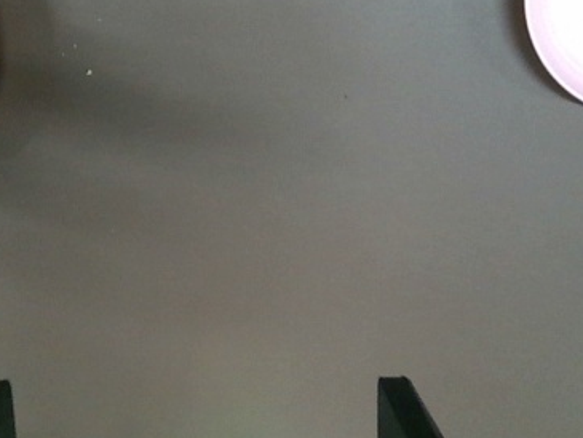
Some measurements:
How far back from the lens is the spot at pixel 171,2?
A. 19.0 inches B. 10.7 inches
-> A.
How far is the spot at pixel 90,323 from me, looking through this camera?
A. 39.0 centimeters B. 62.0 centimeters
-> B.
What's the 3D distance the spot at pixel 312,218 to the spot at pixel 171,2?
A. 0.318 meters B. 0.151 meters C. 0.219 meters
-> C.
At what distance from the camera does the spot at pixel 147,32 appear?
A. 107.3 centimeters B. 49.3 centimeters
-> B.
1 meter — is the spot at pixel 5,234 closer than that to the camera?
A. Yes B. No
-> A.
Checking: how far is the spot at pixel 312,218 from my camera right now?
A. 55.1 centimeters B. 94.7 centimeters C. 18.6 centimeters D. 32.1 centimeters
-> A.
